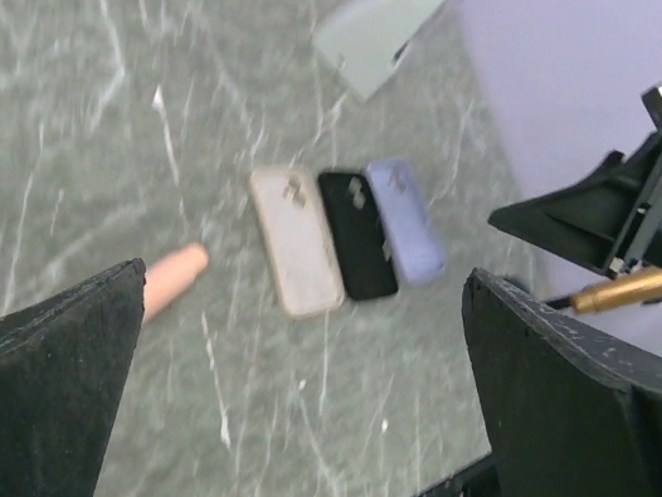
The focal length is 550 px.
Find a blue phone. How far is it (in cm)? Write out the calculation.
Location: (413, 239)
Edges: (388, 159), (427, 283)
Size in pixels = √((427 − 388)² + (283 − 159)²) = 130 px
Real size ≈ 16.2 cm
Distance = focal length × real size ÷ size in pixels = 550 × 16.2 ÷ 130 = 68.5 cm
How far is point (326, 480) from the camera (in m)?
0.480
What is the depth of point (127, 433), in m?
0.392
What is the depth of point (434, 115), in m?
0.809
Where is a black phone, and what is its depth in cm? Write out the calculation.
Location: (368, 276)
Edges: (342, 172), (374, 299)
Size in pixels = √((374 − 342)² + (299 − 172)²) = 131 px
Real size ≈ 14.9 cm
Distance = focal length × real size ÷ size in pixels = 550 × 14.9 ÷ 131 = 62.6 cm
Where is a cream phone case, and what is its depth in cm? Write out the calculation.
Location: (287, 198)
Edges: (279, 168), (317, 313)
Size in pixels = √((317 − 279)² + (313 − 168)²) = 150 px
Real size ≈ 15.5 cm
Distance = focal length × real size ÷ size in pixels = 550 × 15.5 ÷ 150 = 56.8 cm
